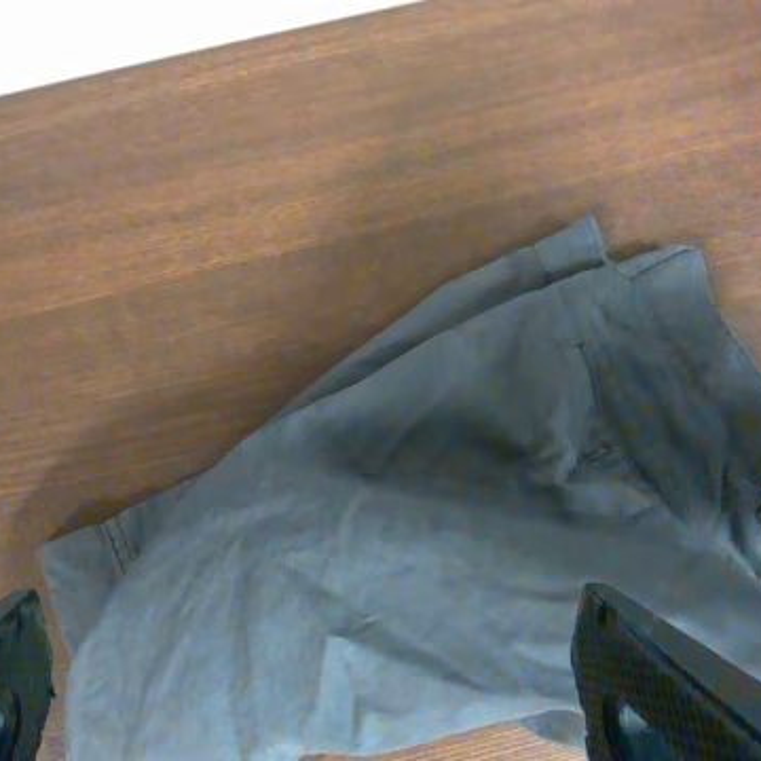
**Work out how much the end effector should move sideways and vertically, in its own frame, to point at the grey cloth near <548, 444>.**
0.124 m right / 0.118 m down

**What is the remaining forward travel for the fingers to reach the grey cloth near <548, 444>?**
0.243 m

